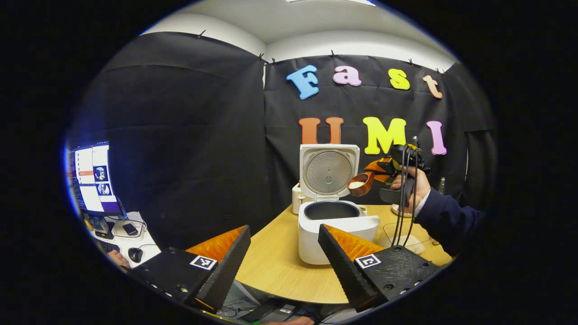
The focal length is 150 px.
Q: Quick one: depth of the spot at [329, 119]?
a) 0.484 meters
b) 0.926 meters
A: b
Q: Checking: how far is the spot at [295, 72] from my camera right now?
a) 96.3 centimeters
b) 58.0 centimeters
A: a
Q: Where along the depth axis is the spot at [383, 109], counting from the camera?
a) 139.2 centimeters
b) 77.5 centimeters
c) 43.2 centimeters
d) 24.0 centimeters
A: b
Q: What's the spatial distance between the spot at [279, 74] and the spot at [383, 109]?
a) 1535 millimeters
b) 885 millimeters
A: b
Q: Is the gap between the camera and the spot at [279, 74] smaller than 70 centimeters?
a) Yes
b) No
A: b
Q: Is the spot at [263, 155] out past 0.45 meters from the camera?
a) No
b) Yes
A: b
